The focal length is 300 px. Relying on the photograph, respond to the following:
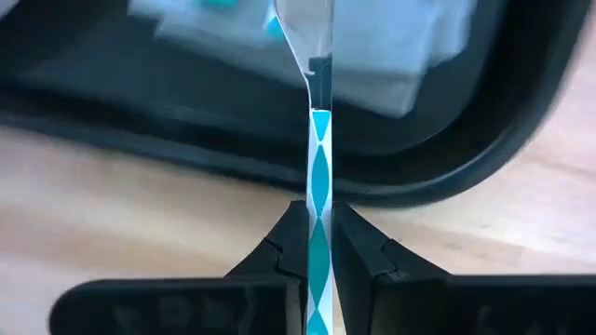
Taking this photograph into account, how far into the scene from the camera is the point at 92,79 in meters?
0.149

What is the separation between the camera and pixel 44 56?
0.485 feet

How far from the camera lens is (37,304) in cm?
19.1

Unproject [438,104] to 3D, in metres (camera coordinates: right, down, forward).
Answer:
(0.067, -0.030, 0.141)

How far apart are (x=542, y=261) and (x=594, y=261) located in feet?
0.075

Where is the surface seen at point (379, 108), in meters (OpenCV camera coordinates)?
(0.039, -0.028, 0.142)

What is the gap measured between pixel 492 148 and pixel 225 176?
0.123 m

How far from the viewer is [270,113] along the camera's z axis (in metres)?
0.146

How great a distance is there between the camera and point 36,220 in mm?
174

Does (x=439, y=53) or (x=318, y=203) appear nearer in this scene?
(x=318, y=203)

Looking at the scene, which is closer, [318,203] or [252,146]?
[318,203]

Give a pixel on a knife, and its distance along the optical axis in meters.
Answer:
[318, 140], 0.106 meters

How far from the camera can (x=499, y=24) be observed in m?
0.129

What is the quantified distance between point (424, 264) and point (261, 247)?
36mm

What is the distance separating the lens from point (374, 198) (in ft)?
0.467

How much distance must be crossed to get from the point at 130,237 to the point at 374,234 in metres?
0.151

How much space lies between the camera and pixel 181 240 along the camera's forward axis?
0.173 m

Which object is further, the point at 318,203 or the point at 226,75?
the point at 226,75
